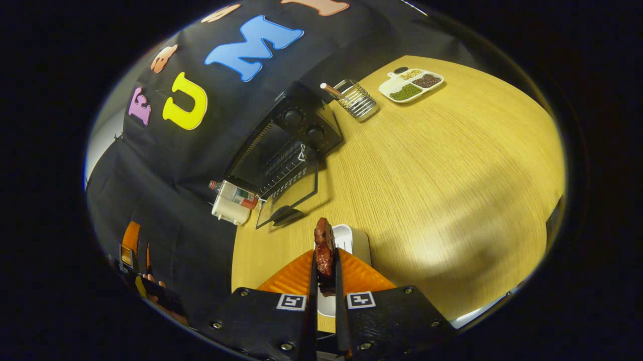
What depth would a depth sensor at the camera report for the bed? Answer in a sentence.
I don't see any bed in this image.
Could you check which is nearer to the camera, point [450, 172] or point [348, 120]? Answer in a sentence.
The nearer one is point [450, 172].
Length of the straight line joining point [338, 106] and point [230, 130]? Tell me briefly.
Roughly 53.0 centimeters in a straight line.
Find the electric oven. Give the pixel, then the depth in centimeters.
[289, 146], 49.2 centimeters
